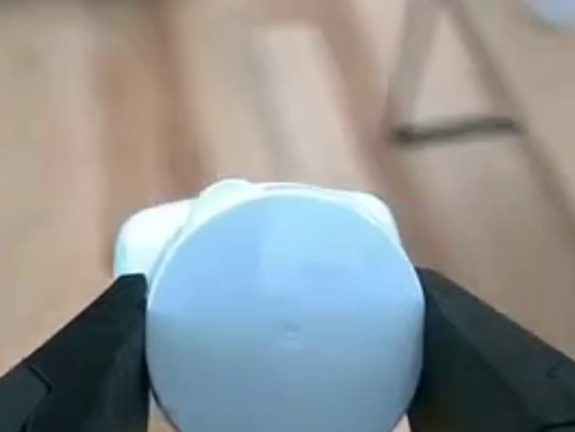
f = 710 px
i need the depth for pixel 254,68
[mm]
Pixel 254,68 sits about 537 mm away.

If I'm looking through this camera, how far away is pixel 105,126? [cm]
Looks like 50.6 cm.

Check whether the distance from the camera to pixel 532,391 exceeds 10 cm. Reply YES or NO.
NO.

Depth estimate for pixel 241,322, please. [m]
Approximately 0.091 m.

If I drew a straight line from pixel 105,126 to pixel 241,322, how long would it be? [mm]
About 441 mm.

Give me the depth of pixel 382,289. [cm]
Around 9.4 cm.

